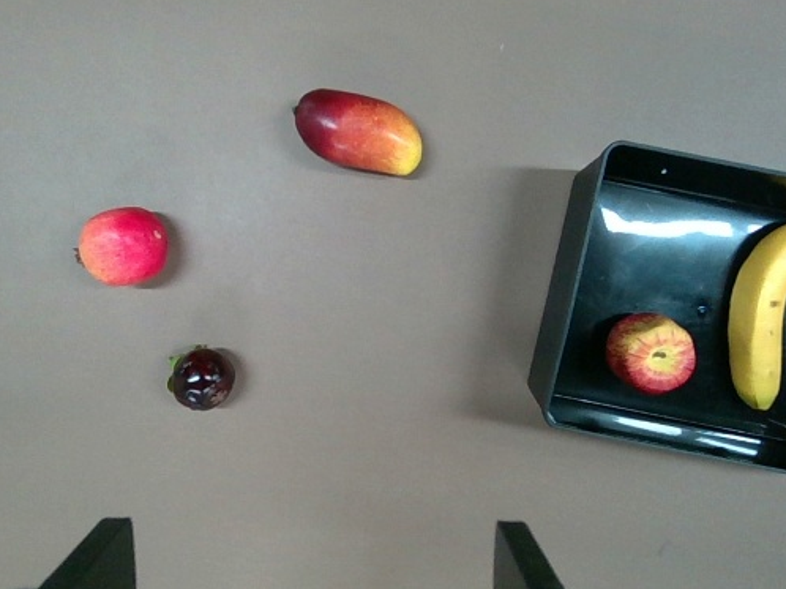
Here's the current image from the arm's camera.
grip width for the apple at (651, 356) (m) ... 0.079
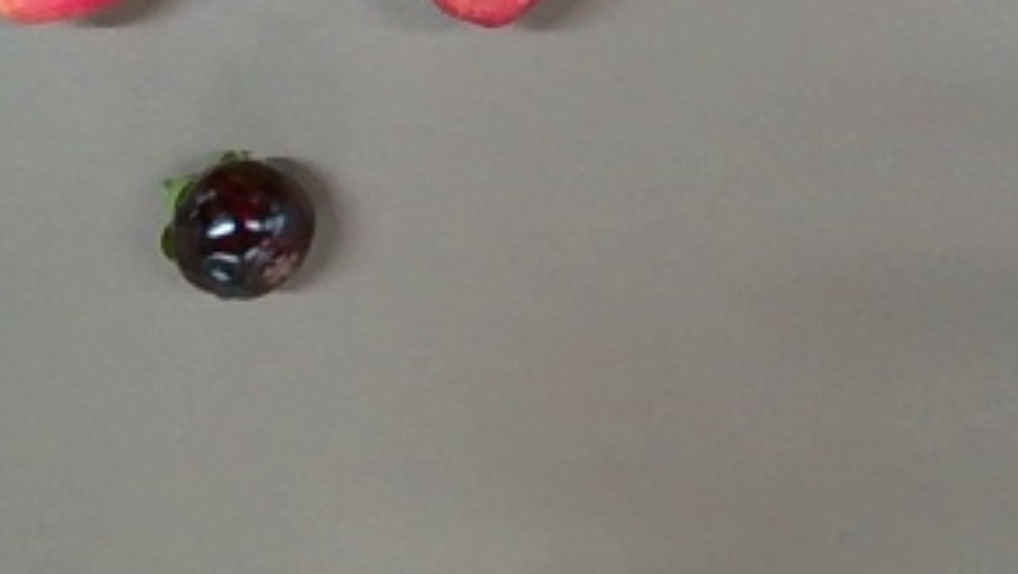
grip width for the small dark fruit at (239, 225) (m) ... 0.059
